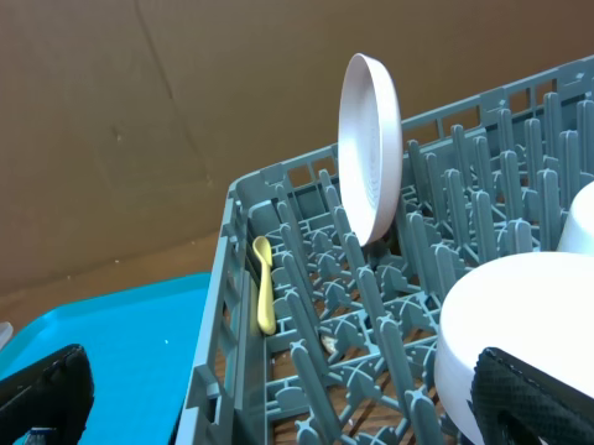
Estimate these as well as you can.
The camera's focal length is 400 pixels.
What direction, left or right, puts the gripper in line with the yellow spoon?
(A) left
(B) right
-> A
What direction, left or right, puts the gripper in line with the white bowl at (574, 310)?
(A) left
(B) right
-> B
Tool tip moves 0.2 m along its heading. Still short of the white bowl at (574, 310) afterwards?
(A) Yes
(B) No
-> B
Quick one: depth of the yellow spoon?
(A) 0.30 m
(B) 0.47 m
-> B
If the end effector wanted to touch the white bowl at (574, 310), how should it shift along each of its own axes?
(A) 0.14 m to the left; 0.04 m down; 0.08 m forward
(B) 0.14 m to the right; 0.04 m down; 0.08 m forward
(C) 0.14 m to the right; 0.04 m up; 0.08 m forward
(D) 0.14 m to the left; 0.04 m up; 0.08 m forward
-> B
